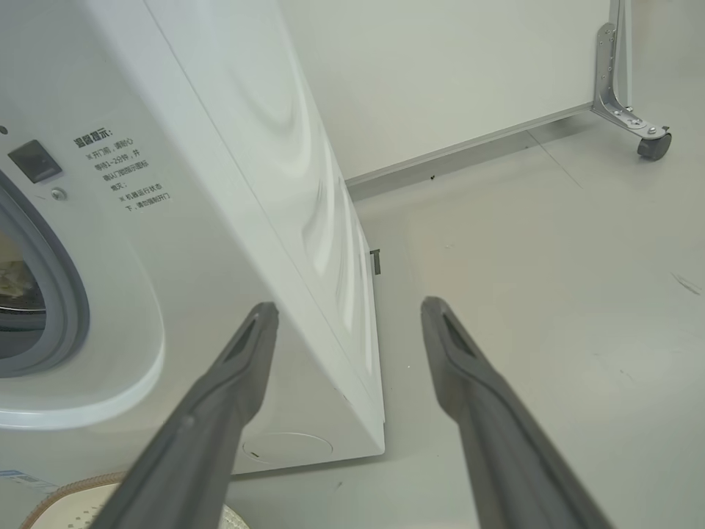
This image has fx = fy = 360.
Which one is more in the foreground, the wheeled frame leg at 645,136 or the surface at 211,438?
the surface at 211,438
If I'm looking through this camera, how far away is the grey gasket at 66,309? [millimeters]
291 millimeters
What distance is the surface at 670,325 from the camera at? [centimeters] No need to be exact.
50 centimeters
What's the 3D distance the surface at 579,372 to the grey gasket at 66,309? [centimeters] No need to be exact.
59 centimeters
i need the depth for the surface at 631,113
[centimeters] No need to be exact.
77 centimeters
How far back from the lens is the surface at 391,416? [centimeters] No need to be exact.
53 centimeters
